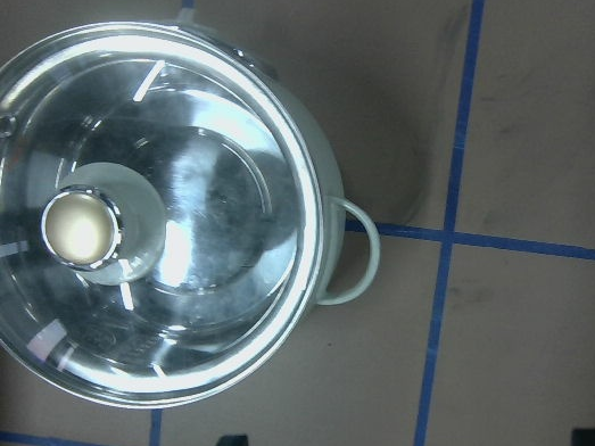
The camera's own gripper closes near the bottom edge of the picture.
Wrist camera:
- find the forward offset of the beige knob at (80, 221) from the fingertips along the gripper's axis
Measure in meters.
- 0.115 m from the fingertips.
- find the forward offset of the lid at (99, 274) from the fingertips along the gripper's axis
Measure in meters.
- 0.136 m from the fingertips.
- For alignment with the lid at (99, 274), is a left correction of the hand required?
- Yes.
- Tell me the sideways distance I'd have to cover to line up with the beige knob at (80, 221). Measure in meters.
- Approximately 0.159 m left.
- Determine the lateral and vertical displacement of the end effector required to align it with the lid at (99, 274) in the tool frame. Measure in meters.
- Move the gripper 0.161 m left and 0.032 m up.
